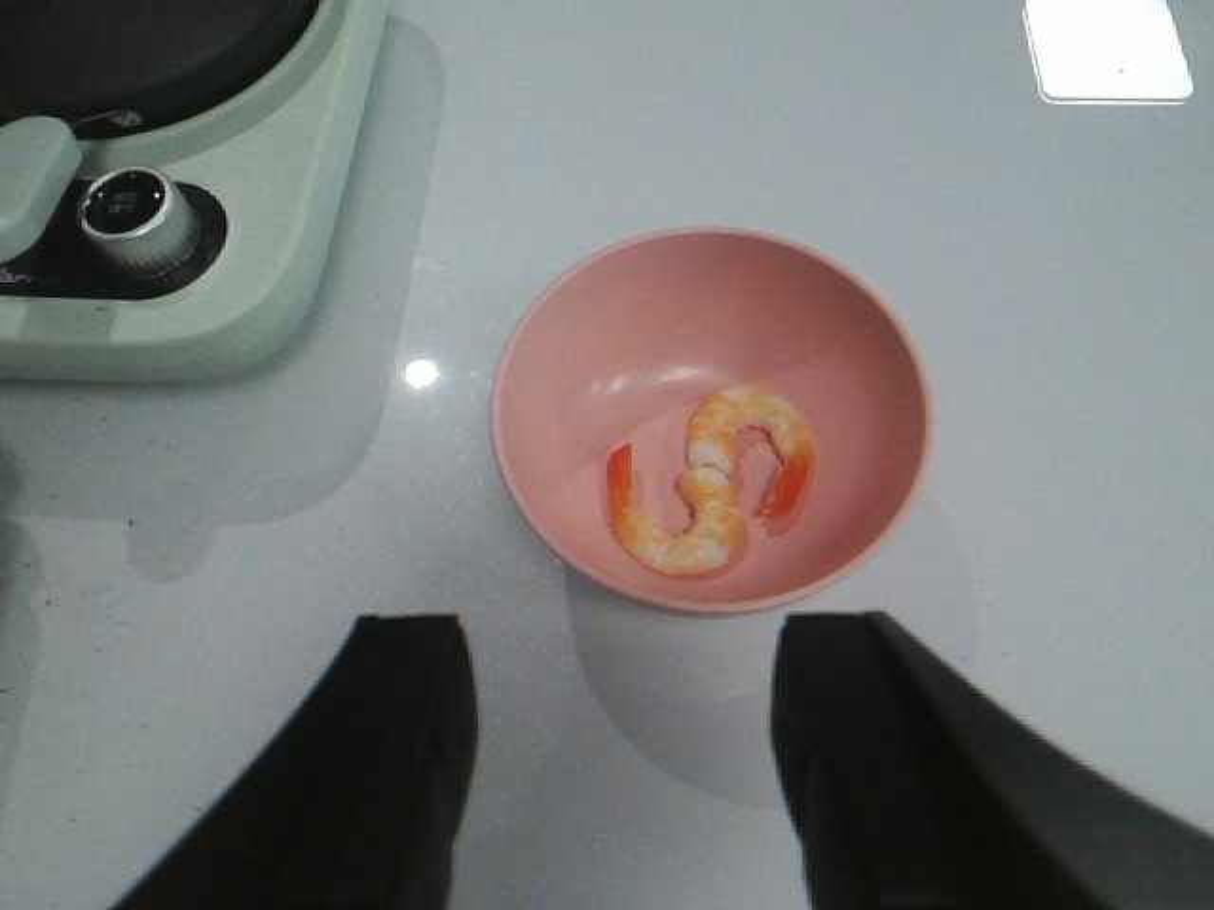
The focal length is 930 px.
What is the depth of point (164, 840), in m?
0.289
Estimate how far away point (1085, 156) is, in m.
0.397
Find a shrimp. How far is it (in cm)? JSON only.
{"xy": [706, 548], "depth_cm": 29.4}
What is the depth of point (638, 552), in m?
0.295
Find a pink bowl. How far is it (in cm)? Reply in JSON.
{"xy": [672, 317], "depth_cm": 32.4}
